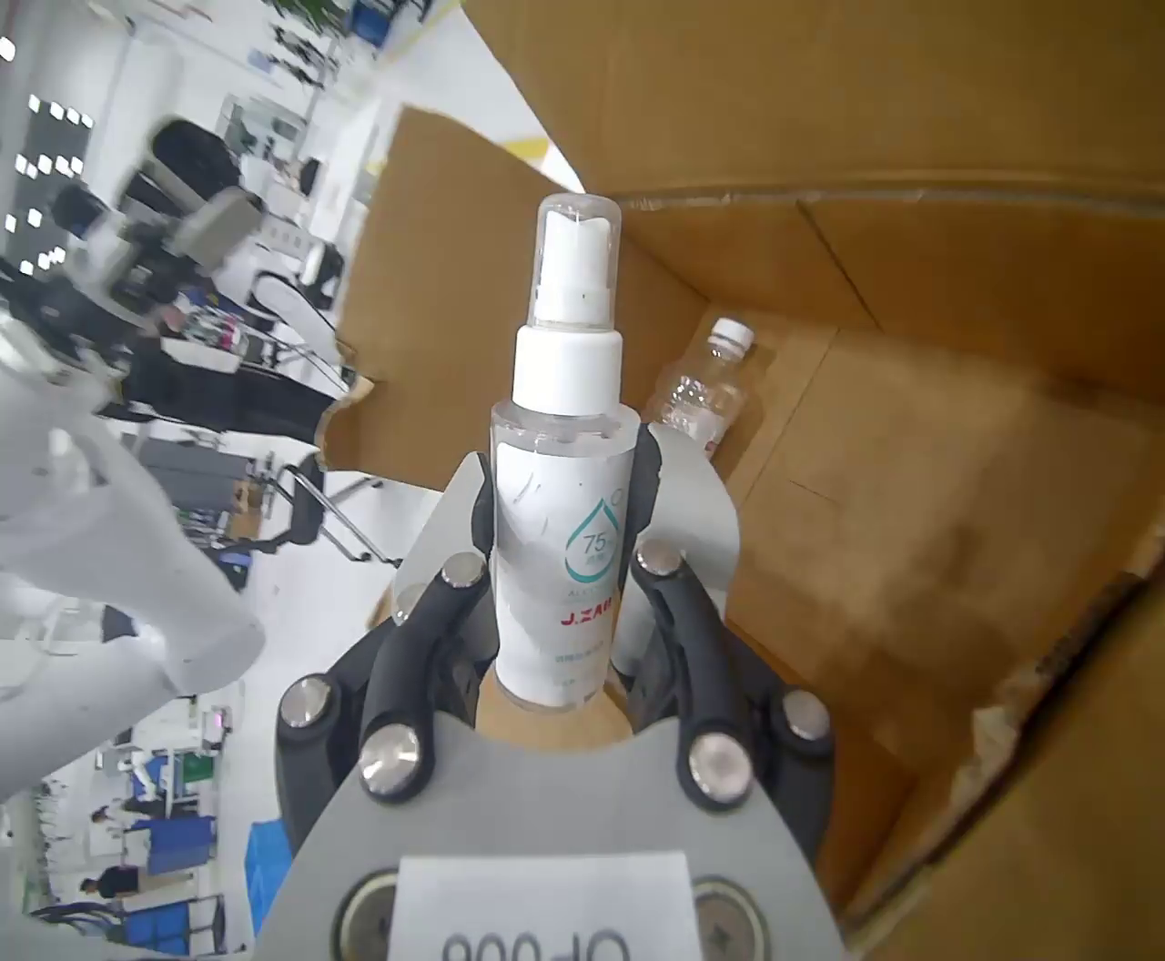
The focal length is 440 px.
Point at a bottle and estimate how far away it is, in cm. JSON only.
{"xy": [564, 439], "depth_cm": 10.5}
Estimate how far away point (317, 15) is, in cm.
442.7
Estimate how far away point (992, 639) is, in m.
0.21
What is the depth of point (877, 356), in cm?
27.3
